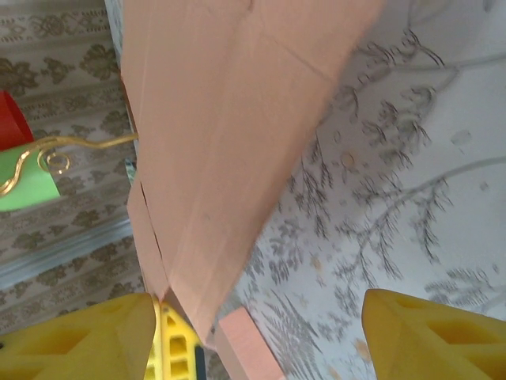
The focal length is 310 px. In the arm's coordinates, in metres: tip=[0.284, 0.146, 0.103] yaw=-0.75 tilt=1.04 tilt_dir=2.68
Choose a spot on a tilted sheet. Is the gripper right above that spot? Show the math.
Tilted sheet: pixel (228, 110)
Spot straight below the gripper: (437, 200)
Gap right in the picture ≈ -0.045 m
Gap up in the picture ≈ 0.042 m
Picture right, in the arm's axes = (cos(yaw), sin(yaw)) = (cos(-0.75), sin(-0.75)) = (0.732, -0.682)
Picture up, in the arm's axes = (-sin(yaw), cos(yaw)) = (0.682, 0.732)
Move = gap right · picture right + gap up · picture up = -0.045 · (0.732, -0.682) + 0.042 · (0.682, 0.732) = (-0.004, 0.061) m
New position = tip + move = (0.284, 0.146) + (-0.004, 0.061) = (0.280, 0.207) m
Distance to move = √((-0.004)² + 0.061²) = 0.061 m
Lined up (within 0.02 m)? 0.061 ≥ 0.02, so no
